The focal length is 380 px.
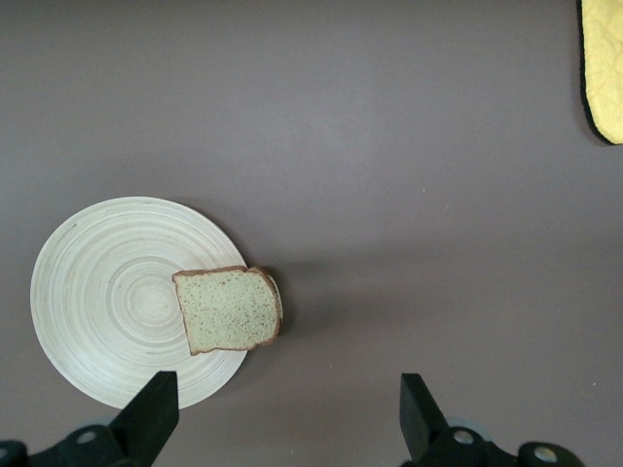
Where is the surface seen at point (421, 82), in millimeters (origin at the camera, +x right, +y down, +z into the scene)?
(141, -204, 491)

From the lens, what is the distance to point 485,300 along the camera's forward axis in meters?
0.529

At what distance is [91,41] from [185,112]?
15.0 cm

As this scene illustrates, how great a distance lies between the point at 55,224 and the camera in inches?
20.68

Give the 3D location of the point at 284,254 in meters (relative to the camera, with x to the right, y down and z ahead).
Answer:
(-0.041, 0.023, 0.525)

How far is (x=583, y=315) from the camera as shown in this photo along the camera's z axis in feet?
1.734

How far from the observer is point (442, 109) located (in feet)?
1.626

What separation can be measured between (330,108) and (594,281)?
17.19 inches

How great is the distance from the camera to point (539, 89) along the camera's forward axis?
490mm

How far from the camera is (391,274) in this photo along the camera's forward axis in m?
0.526

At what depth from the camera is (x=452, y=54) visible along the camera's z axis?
0.486 metres

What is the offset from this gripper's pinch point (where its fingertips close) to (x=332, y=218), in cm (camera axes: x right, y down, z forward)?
(3.5, -8.9, 35.3)

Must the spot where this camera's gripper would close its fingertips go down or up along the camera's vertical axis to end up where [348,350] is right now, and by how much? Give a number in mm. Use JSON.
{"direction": "down", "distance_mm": 100}

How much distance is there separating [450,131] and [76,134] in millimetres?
502

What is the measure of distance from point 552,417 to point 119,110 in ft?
2.472

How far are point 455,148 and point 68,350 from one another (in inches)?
23.52

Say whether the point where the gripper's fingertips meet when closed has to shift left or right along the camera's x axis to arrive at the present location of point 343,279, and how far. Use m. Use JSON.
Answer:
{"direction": "right", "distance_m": 0.050}

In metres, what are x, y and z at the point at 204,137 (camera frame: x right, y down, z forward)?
(-0.147, -0.134, 0.504)

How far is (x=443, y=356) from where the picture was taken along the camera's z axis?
541mm

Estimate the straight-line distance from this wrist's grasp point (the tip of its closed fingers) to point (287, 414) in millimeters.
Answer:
442

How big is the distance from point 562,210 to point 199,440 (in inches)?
24.37

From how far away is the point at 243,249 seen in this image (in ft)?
1.727
